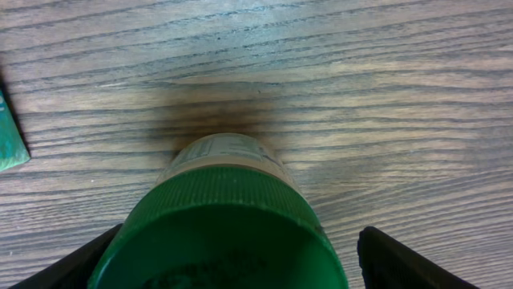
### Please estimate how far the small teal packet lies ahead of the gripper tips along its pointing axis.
3.6cm

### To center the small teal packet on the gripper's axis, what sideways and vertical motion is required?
left 11.4cm / up 1.4cm

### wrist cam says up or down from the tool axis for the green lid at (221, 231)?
up

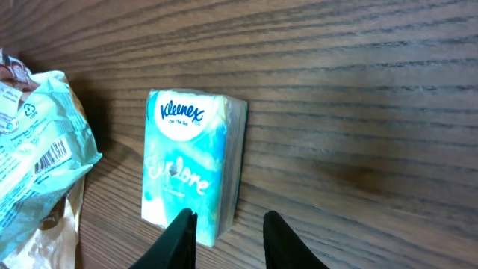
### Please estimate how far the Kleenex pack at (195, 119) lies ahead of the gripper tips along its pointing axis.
3.9cm

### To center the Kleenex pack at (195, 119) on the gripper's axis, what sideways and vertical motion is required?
left 2.0cm / up 2.8cm

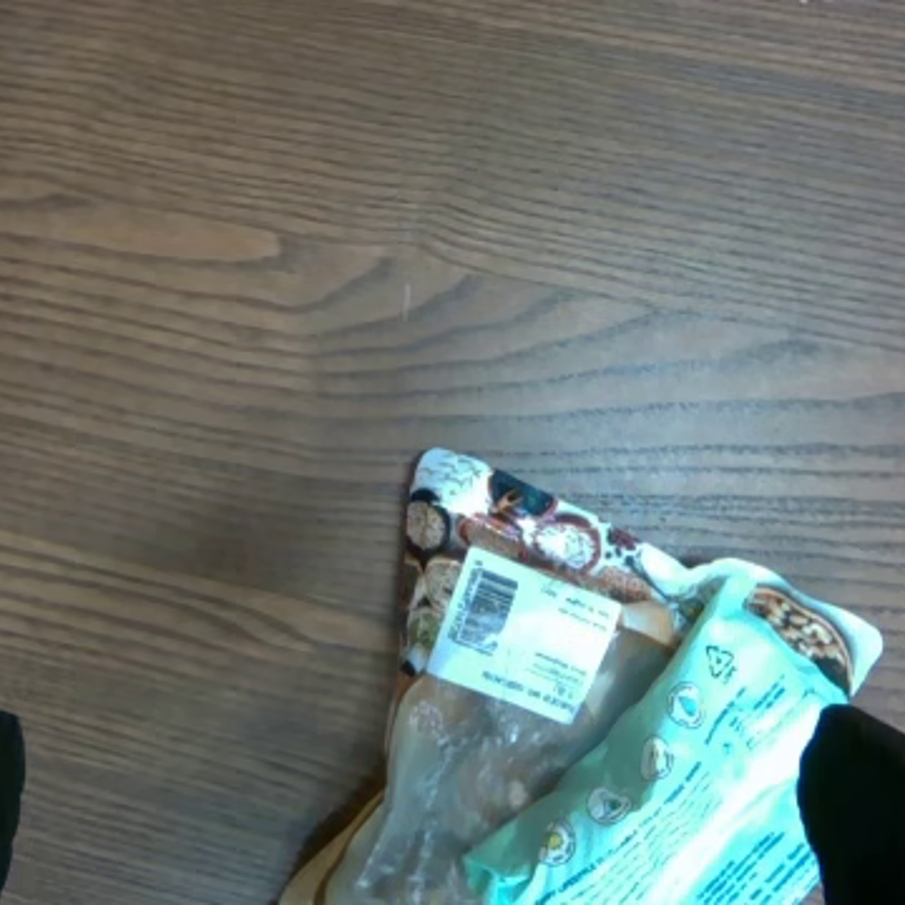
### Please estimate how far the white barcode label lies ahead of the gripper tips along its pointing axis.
12.2cm

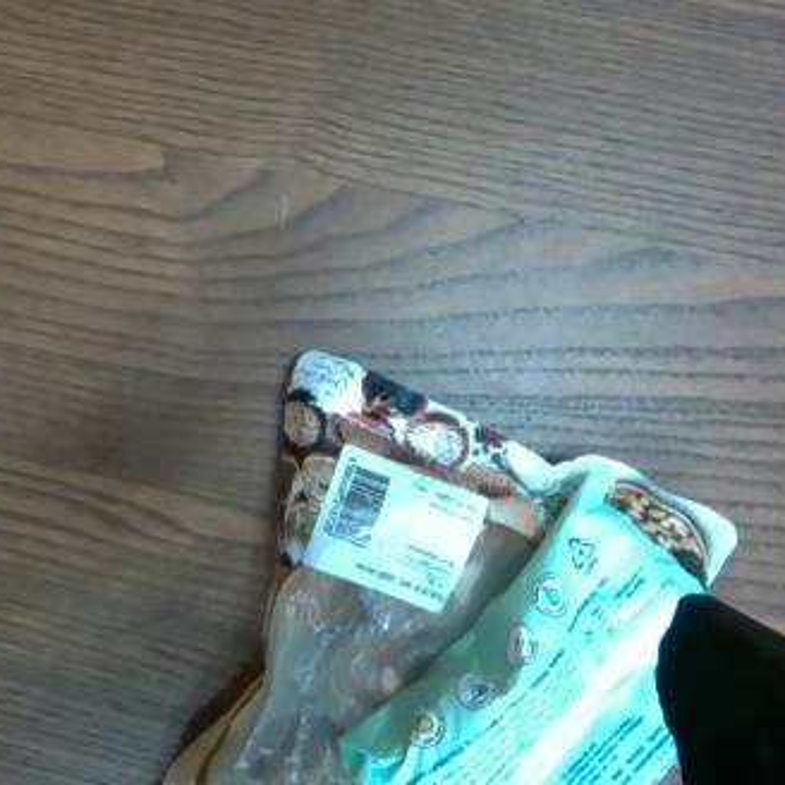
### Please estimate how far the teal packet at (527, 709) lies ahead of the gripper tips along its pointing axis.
8.4cm

